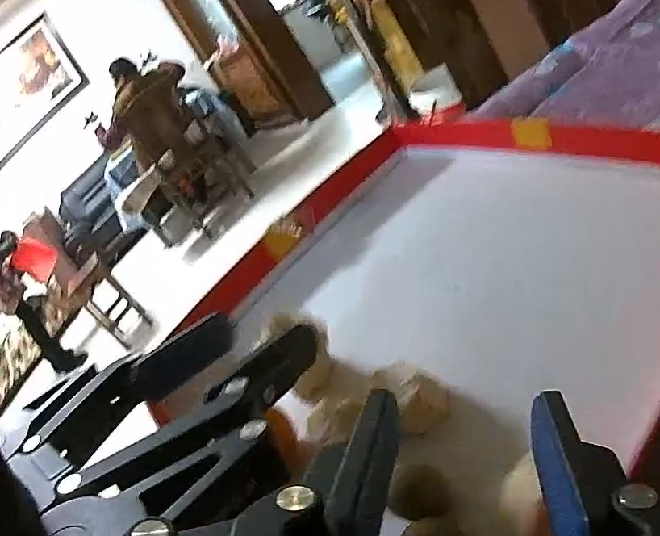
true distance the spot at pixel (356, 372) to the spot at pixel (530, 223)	0.12 m
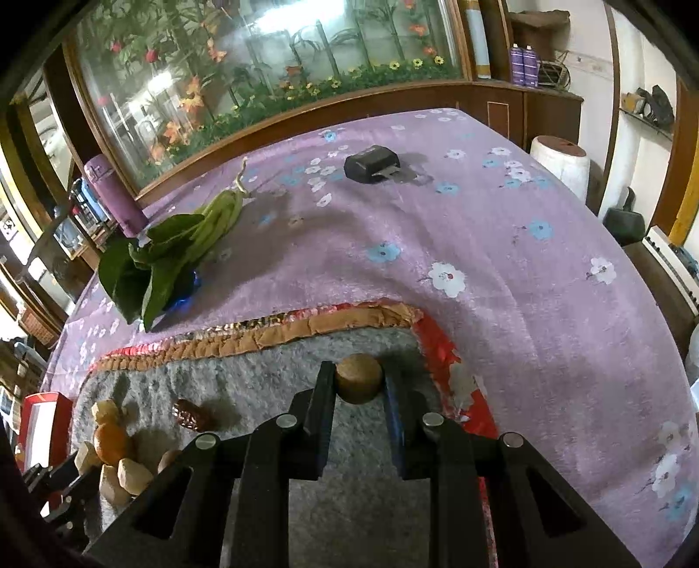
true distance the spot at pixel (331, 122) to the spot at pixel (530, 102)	0.92 m
